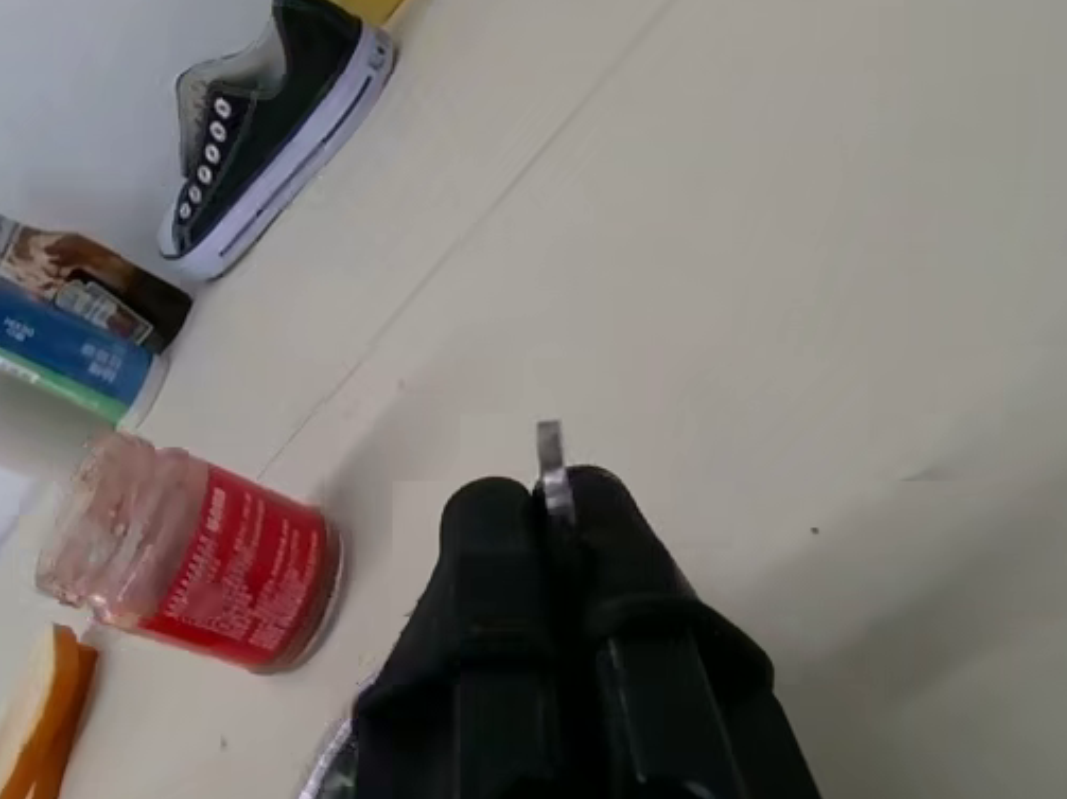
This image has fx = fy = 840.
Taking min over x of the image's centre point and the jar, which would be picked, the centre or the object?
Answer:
the object
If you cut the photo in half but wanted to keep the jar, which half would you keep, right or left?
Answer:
left
